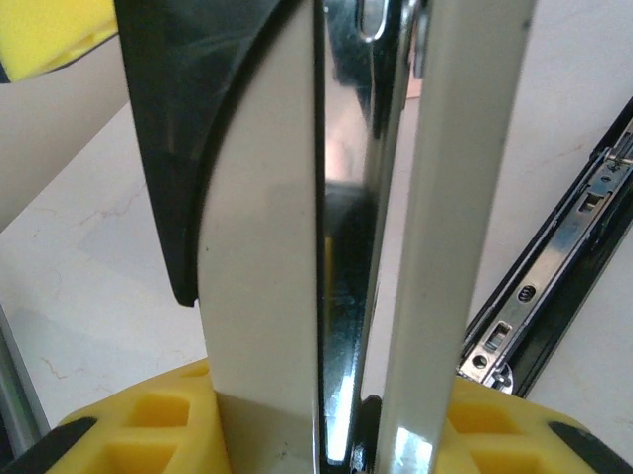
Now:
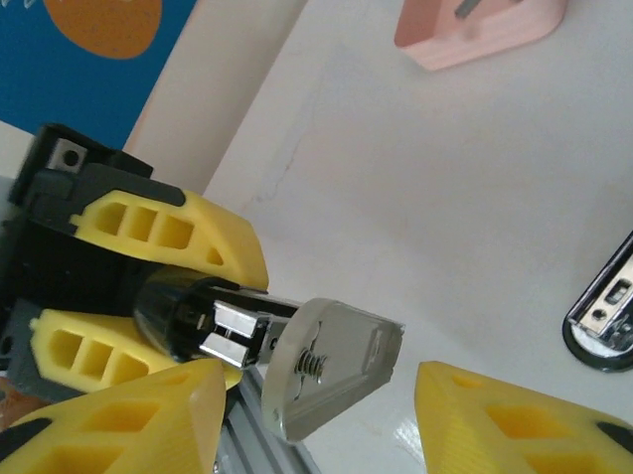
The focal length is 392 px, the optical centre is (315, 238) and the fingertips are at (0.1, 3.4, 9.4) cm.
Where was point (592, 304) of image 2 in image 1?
[472, 350]
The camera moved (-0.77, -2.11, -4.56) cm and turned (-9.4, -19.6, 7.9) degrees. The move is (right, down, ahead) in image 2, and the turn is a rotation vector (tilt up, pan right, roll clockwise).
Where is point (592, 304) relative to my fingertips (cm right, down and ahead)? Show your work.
Same point in image 1: (472, 350)
Lens distortion: small
With the camera's turn undone = (472, 350) rotated by (9.4, 19.6, -7.9) degrees = (665, 263)
Parallax in x = 665 - 592 = 73 px
Pixels from centre = 665 - 315 = 350 px
Depth = (focal length × move right - pixels from centre × move ahead) / parallax = (392 × (-0.77) - 350 × (-4.56)) / 73 = (-301.84 - (-1596)) / 73 = 1294.16 / 73 = 17.7 cm
Right of the camera ≈ 12.7 cm
Down from the camera ≈ 3.0 cm
From the fingertips = (right, down, depth) - fingertips = (12.7, 3.0, 17.7) - (0.1, 3.4, 9.4) = (12.6, -0.4, 8.3) cm
Between the fingers? no
